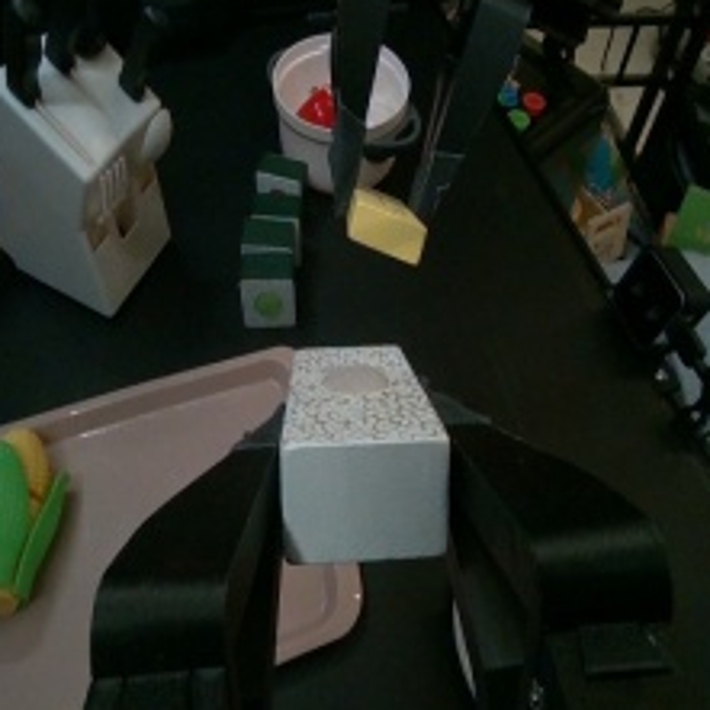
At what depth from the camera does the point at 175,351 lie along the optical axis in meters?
0.355

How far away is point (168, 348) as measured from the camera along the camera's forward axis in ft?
1.168

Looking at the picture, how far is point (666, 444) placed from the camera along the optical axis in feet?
1.137

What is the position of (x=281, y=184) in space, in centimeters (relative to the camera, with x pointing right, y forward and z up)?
(-5.8, 39.0, 10.0)

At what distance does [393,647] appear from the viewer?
0.275 m

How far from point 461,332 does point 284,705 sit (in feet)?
0.734

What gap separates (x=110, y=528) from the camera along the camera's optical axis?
0.957ft

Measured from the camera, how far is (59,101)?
11.18 inches

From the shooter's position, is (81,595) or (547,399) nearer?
(81,595)

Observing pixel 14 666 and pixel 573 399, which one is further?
pixel 573 399

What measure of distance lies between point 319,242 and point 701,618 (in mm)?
318

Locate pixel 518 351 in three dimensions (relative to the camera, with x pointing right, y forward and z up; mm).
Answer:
(121, 376, 2)

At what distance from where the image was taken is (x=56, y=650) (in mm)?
261

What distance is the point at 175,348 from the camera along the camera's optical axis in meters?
0.356

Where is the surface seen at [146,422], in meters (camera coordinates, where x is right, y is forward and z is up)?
(-0.135, 0.324, -0.033)

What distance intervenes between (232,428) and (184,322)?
0.267 ft

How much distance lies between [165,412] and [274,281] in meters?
0.097

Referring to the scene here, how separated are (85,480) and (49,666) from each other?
0.260 feet

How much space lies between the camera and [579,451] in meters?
0.340

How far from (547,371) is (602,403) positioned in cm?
4.0

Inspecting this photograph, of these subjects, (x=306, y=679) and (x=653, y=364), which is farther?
(x=653, y=364)
